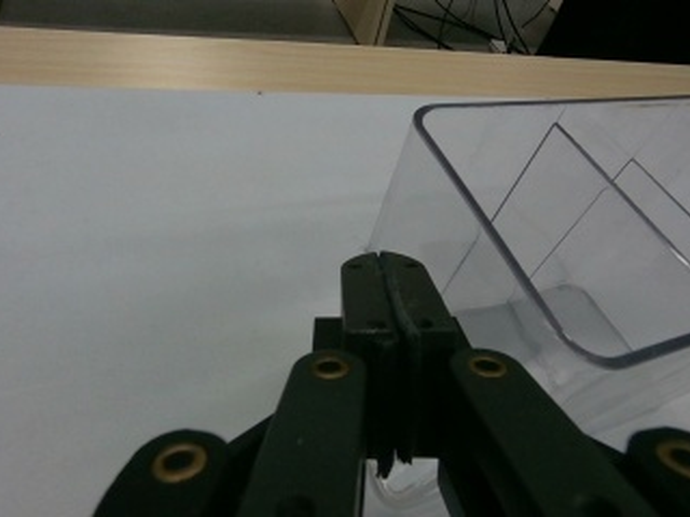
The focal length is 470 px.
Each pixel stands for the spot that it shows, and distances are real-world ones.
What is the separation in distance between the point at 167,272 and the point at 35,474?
0.08 metres

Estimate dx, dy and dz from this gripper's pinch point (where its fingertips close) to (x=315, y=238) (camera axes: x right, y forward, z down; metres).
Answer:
(-0.021, 0.092, -0.016)

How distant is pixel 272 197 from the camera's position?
21.6cm

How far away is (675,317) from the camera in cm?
18.7

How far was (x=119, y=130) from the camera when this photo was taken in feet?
0.73

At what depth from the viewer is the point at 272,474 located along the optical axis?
0.05m

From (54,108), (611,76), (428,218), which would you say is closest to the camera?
(428,218)

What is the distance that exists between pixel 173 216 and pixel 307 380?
0.15 metres

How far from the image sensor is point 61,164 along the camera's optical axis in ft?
0.66

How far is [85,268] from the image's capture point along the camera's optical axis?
0.565 feet

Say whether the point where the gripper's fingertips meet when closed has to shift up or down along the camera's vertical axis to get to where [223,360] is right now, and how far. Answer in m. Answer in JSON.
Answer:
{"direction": "down", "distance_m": 0.028}

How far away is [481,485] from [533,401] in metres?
0.01

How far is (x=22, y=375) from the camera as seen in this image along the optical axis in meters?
0.14

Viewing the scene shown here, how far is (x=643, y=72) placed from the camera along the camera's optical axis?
444mm

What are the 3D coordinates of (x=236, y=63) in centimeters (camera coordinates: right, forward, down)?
(-7.4, 31.7, -13.3)

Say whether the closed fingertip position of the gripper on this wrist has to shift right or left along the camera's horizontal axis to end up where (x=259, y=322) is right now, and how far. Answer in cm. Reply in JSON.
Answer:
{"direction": "left", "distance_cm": 4.0}

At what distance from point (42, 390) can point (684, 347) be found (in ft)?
0.56

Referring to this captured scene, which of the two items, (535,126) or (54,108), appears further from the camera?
(54,108)

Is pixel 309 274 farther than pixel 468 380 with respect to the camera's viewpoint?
Yes

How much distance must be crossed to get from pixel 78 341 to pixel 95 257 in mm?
36

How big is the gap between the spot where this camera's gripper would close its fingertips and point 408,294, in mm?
25

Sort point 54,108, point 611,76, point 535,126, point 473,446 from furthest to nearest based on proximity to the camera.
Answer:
point 611,76, point 54,108, point 535,126, point 473,446

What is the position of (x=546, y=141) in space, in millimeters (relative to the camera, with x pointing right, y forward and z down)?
(75, 173, -44)

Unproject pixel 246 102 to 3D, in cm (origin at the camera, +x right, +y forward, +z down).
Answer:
(-5.4, 25.8, -8.7)

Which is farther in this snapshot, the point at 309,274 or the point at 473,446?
the point at 309,274

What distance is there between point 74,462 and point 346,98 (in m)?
0.23

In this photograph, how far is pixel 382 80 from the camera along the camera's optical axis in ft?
1.11
